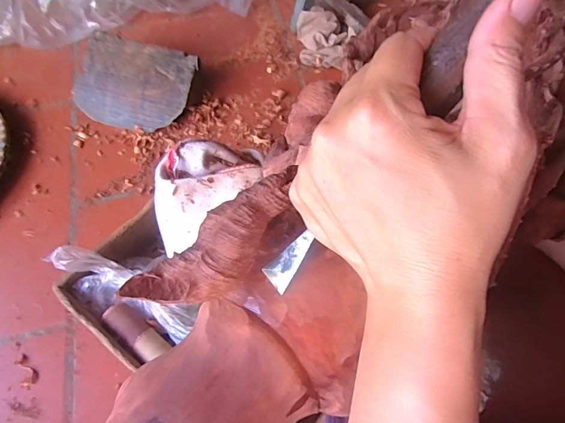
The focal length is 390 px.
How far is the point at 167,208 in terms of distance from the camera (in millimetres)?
391

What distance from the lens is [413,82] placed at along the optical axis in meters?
0.14

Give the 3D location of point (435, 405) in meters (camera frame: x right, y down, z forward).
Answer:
(0.053, 0.067, 0.132)

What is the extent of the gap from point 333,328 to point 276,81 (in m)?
0.58

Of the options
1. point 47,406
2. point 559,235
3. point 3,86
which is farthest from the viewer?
point 3,86

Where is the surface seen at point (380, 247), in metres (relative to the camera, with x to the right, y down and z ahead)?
(0.038, 0.014, 0.151)

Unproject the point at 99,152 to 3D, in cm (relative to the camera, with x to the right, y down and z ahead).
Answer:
(-29.4, -9.5, 61.8)

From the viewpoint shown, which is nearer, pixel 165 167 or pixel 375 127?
pixel 375 127

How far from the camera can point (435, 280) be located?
0.463 feet

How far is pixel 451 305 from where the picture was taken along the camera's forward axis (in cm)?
14.0

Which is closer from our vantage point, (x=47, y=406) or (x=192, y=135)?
(x=47, y=406)

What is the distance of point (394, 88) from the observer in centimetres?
13.8

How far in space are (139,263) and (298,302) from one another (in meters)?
0.29

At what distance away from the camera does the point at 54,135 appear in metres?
0.63

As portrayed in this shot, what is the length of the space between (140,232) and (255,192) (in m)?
0.30

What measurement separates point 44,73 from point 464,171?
787mm

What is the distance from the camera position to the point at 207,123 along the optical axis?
645mm

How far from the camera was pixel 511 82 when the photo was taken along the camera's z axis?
134mm

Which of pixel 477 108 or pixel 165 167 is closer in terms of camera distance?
pixel 477 108

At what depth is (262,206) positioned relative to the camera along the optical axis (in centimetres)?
18.8

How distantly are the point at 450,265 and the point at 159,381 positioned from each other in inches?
5.87

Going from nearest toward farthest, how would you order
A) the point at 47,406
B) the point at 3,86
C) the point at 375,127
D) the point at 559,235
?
the point at 375,127 → the point at 559,235 → the point at 47,406 → the point at 3,86

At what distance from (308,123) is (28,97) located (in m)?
0.60
